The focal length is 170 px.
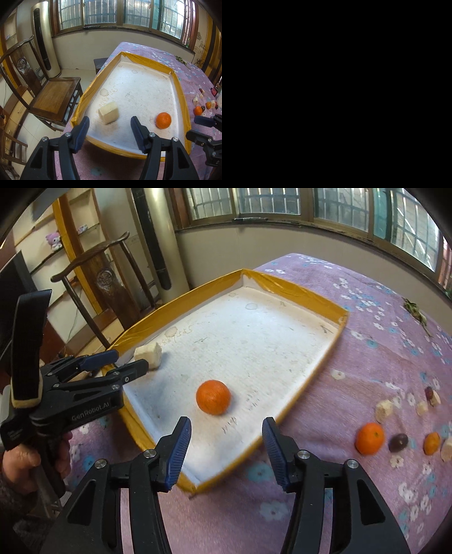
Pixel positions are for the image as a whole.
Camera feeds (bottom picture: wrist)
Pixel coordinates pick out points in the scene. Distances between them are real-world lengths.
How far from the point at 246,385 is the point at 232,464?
100 mm

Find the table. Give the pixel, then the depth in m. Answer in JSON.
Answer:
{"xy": [367, 334], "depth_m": 0.224}

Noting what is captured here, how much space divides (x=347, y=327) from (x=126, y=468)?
342 millimetres

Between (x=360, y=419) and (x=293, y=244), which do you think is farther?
(x=293, y=244)

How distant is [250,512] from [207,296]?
0.32 m

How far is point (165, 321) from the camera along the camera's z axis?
261 millimetres

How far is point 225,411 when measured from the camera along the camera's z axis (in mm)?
180

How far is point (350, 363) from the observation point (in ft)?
0.65

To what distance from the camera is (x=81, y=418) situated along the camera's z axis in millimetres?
90

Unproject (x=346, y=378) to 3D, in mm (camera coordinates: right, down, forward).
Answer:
(151, 4, 177)

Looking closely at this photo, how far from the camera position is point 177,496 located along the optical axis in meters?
0.13

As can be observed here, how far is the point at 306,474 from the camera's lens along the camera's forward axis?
0.201 ft

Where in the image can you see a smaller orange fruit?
(432, 443)

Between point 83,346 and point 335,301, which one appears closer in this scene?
point 335,301

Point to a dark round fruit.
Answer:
(398,442)

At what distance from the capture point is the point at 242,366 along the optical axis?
0.696 feet

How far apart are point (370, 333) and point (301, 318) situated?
141mm

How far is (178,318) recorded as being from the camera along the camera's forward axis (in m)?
0.27

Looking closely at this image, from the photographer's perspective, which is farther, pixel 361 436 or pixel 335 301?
pixel 335 301

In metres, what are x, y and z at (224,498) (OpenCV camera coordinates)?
(0.000, 0.111, 0.129)
